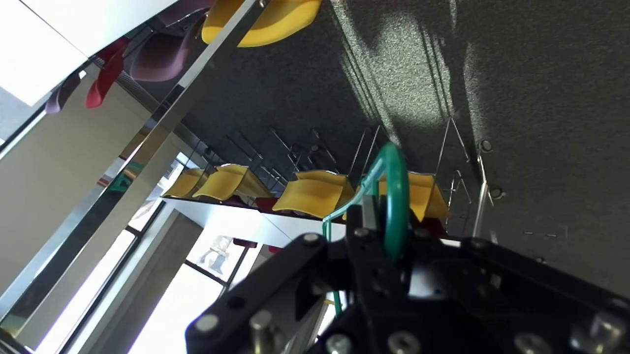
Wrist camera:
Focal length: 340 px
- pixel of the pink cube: not in this picture
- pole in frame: Y
